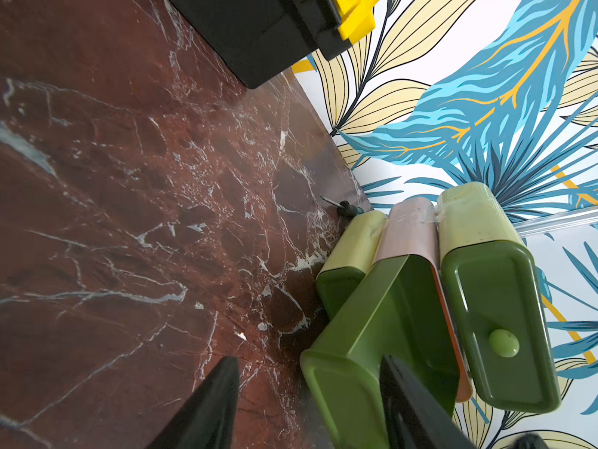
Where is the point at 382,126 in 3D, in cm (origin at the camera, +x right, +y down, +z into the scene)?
(17.7, -19.3, 52.3)

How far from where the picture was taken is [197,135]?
0.23 metres

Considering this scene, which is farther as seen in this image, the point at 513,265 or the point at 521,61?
the point at 521,61

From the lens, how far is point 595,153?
1.731 feet

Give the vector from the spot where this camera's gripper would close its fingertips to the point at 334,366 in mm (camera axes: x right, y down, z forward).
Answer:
(21, 41, 76)

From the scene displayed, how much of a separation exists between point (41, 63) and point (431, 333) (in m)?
0.43

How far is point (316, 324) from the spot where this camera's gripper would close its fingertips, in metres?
0.23

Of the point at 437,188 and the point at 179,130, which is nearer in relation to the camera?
the point at 179,130

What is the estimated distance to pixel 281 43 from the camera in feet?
0.84

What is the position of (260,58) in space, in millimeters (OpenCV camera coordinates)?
(-41, -168, 273)

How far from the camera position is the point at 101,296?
14.6 cm

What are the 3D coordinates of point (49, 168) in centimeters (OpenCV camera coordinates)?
(-13.4, -2.8, 14.0)

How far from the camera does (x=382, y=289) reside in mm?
224

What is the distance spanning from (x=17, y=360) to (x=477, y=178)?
0.77m

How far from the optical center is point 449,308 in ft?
0.87

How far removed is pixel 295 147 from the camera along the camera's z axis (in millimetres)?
383

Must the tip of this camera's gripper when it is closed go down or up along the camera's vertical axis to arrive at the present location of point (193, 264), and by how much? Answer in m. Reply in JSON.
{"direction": "up", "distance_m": 0.021}

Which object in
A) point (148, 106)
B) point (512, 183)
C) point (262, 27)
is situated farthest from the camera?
point (512, 183)

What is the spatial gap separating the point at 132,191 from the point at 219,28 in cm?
18.2

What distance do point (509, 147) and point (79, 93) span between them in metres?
0.71

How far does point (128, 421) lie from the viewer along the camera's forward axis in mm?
143

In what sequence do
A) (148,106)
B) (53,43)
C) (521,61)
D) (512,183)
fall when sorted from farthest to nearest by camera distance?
(512,183) > (521,61) > (148,106) > (53,43)

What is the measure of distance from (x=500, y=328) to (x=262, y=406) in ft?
0.79

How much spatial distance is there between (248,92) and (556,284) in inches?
33.61

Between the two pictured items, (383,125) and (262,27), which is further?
(383,125)

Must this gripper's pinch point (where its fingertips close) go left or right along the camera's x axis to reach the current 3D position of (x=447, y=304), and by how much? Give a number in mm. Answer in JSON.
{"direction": "right", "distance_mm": 156}

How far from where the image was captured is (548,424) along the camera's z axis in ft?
1.73
